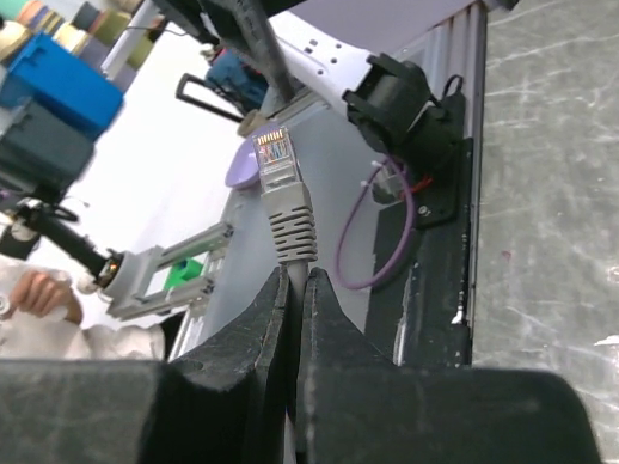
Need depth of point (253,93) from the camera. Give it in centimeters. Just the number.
139.3

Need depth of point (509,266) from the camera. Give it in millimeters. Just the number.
434

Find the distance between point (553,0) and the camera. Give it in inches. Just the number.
22.6

